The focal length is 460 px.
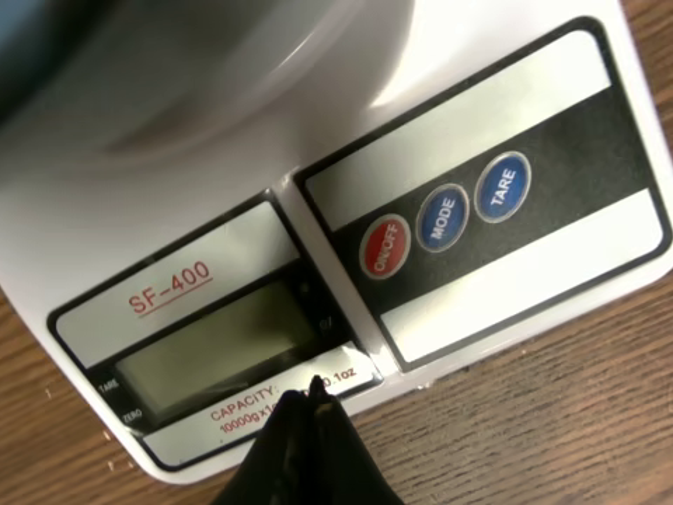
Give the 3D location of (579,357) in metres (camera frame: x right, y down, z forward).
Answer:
(0.067, 0.029, 0.127)

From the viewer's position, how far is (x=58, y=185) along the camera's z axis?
4.03 inches

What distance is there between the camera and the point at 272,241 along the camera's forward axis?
0.105 m

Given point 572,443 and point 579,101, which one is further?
point 572,443

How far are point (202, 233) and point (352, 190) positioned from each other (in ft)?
0.118

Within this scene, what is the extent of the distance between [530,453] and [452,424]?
0.080 feet

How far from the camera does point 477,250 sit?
0.106 m

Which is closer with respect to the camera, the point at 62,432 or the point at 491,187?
the point at 491,187

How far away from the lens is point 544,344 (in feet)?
0.419

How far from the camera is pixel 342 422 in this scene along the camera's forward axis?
0.254 feet

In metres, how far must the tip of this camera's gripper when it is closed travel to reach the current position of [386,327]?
0.029

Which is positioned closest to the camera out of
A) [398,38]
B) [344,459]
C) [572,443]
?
[344,459]

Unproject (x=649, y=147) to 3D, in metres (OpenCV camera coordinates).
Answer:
(0.066, -0.022, 0.099)

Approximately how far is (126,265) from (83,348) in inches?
1.06

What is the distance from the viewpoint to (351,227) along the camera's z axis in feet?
0.342

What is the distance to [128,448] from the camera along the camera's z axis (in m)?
0.123

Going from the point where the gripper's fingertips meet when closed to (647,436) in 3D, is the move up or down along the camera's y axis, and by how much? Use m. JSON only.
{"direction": "down", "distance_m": 0.018}

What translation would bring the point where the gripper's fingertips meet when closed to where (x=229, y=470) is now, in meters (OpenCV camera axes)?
(-0.027, 0.031, 0.039)

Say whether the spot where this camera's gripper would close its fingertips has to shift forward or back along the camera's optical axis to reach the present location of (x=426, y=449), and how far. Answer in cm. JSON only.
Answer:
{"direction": "forward", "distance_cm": 4.1}

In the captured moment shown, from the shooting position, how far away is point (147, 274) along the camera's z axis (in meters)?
0.107

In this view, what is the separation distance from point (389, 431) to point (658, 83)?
0.376 feet

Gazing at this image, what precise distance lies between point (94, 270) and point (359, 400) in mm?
73

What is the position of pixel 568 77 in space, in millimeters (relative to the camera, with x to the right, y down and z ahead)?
(47, -36, 94)

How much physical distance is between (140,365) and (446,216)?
84mm

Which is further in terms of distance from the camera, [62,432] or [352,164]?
[62,432]

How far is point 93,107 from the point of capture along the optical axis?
0.105 meters

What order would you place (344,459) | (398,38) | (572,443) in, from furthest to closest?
1. (572,443)
2. (398,38)
3. (344,459)
